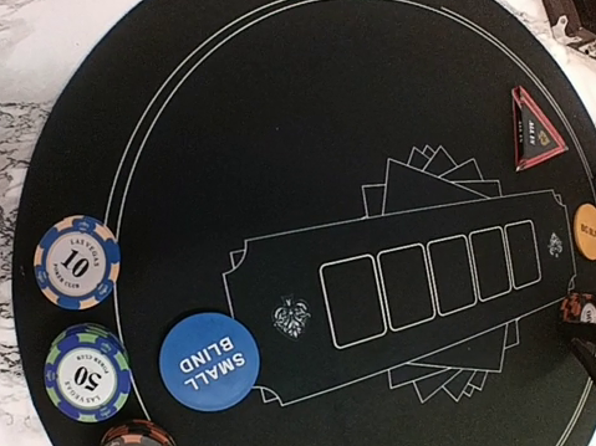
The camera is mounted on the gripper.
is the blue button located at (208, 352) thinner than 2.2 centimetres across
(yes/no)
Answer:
No.
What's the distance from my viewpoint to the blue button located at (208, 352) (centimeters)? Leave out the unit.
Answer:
19.4
